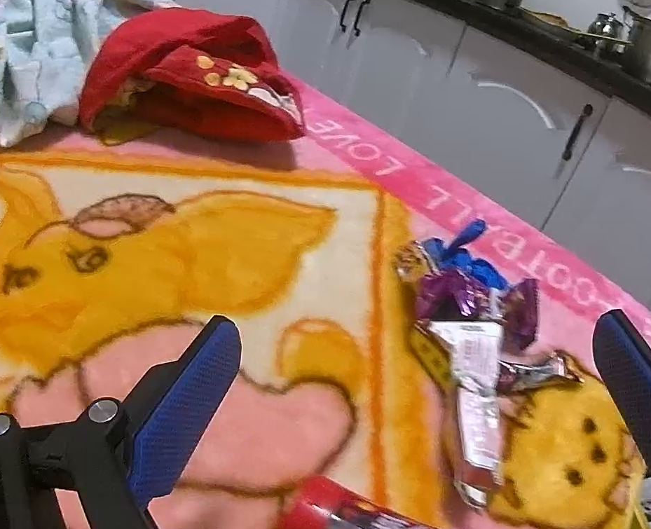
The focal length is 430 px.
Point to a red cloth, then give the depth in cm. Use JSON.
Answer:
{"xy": [188, 78], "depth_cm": 34.1}

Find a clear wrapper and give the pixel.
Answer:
(476, 403)

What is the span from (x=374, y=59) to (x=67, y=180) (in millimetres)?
1019

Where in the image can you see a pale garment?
(13, 60)

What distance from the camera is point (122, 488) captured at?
5.9 cm

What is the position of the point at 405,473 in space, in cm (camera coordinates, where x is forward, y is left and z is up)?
(20.4, -3.6, -11.0)

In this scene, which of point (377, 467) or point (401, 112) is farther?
point (401, 112)

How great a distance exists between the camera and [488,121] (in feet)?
2.940

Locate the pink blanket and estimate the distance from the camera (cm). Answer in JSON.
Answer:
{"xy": [445, 200], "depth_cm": 43.6}

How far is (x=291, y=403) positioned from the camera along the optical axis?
0.225 metres

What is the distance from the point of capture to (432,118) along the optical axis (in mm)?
1021

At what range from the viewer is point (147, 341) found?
23.0 cm

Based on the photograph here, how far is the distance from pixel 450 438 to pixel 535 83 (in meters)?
0.827

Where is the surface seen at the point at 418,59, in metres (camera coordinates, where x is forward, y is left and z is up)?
(0.999, -0.227, 0.523)

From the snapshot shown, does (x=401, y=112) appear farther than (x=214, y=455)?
Yes

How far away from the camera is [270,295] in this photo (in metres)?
0.282

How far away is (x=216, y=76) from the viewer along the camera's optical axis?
346 millimetres

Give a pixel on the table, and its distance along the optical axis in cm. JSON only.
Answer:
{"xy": [62, 389], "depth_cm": 19.1}

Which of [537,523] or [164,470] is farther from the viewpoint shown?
[537,523]

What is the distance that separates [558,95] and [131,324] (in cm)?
86.3

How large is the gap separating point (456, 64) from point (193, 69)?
0.782 m

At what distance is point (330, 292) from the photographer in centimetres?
29.6
